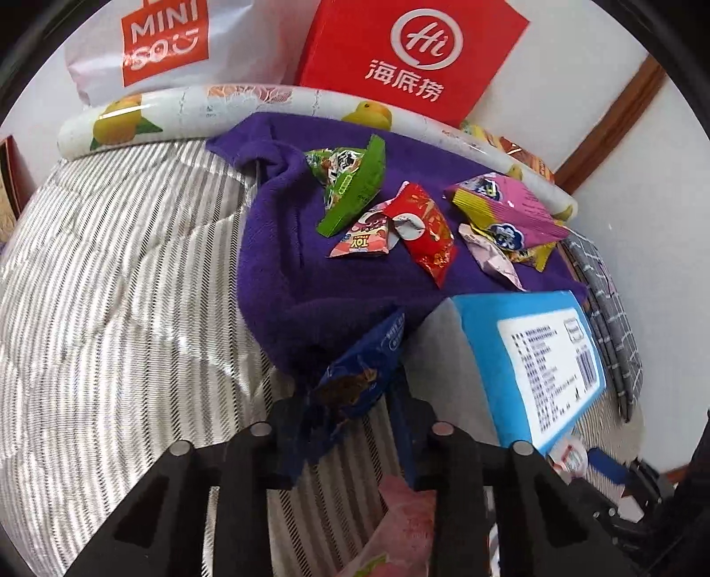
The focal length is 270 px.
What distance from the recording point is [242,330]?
13.3 cm

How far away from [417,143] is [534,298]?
21.2cm

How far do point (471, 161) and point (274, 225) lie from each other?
11.29 inches

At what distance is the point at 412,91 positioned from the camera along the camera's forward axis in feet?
0.793

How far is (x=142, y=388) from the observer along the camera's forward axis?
0.327ft

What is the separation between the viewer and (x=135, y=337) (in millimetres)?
110

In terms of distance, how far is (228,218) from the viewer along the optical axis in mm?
165

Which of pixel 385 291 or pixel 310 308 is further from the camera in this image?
pixel 385 291

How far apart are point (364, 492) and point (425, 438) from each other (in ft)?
0.206

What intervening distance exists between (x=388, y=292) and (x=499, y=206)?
123mm

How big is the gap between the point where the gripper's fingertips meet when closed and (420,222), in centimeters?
10.9

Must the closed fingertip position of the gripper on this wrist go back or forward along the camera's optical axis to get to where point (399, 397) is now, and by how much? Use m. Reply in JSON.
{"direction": "back", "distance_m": 0.032}

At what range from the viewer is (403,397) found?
0.097 m

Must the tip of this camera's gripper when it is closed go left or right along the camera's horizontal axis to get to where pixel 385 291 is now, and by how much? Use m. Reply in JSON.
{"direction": "right", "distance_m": 0.022}

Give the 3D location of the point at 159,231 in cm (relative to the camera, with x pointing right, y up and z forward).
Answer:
(-12.5, 5.0, 14.2)

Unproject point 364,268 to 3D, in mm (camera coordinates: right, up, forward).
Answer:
(9, 25, 170)

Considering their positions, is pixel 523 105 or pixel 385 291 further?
pixel 523 105

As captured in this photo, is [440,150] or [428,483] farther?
[440,150]

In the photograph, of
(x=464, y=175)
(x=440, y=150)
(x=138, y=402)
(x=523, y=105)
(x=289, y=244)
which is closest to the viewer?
(x=138, y=402)

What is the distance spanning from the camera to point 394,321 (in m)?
0.109

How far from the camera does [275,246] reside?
12.0 centimetres

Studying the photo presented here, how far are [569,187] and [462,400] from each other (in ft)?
2.537

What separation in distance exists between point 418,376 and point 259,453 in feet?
0.298

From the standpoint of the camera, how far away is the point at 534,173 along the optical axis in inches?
13.45

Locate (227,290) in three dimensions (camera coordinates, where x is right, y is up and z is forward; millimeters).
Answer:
(-68, 10, 141)

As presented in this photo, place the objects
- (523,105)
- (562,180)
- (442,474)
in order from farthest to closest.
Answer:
(562,180) → (523,105) → (442,474)

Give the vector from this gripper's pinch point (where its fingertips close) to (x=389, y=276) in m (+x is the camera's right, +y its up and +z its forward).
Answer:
(0.026, 0.055, 0.044)
